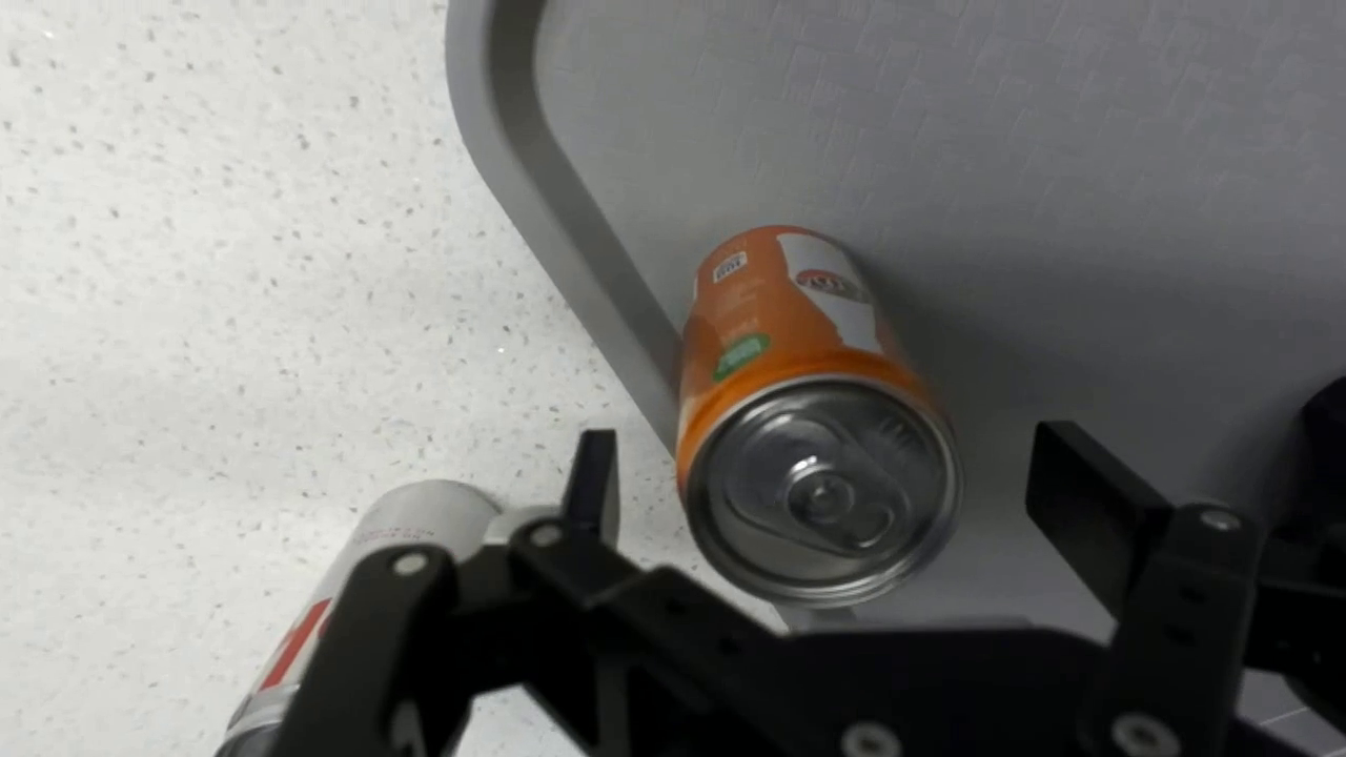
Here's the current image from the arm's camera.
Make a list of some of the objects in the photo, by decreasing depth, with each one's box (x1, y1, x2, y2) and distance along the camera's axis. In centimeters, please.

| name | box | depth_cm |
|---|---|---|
| white soda can | [216, 480, 499, 757] | 25.3 |
| gray plastic tray | [447, 0, 1346, 636] | 23.0 |
| orange soda can | [676, 226, 962, 608] | 14.7 |
| black object | [270, 424, 1346, 757] | 9.0 |

